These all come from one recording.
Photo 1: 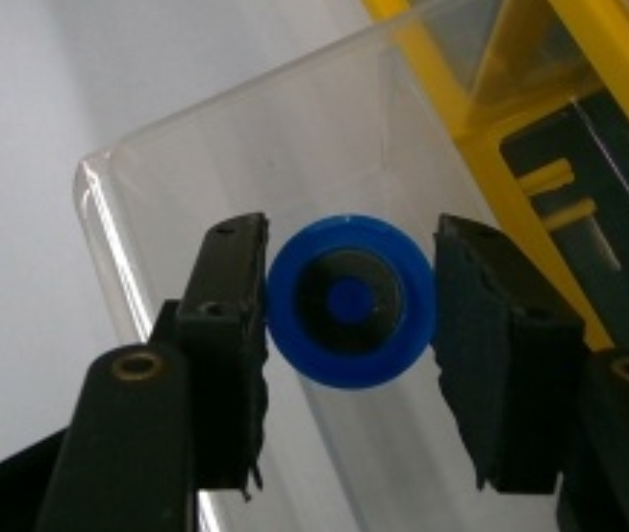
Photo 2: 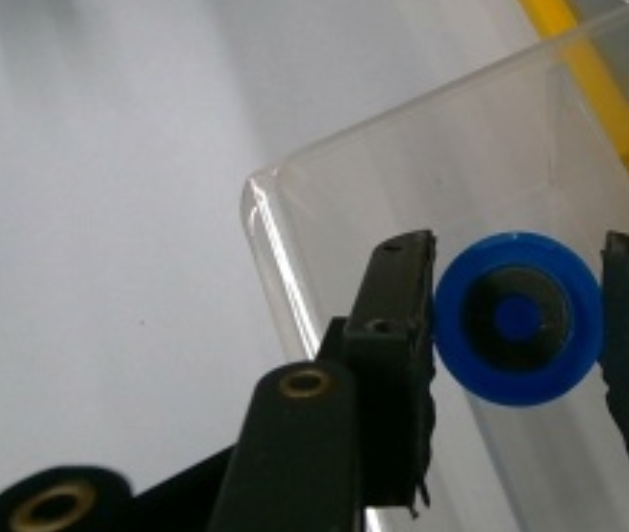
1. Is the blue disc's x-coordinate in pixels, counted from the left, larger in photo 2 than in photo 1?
Yes.
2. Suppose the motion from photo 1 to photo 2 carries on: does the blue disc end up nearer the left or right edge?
Right.
